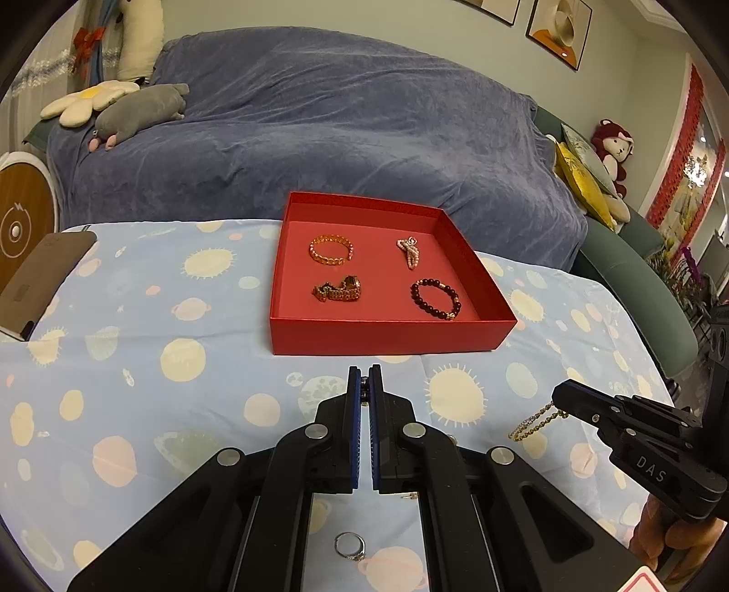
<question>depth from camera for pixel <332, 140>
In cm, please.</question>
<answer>76.0 centimeters</answer>
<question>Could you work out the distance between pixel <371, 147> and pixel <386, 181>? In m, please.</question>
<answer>0.135 meters</answer>
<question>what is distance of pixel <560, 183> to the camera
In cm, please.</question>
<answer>104.3 centimeters</answer>
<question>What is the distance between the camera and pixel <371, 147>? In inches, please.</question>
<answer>30.5 inches</answer>
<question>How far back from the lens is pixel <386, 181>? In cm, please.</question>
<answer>75.7 centimeters</answer>
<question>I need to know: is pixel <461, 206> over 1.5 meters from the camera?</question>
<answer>No</answer>
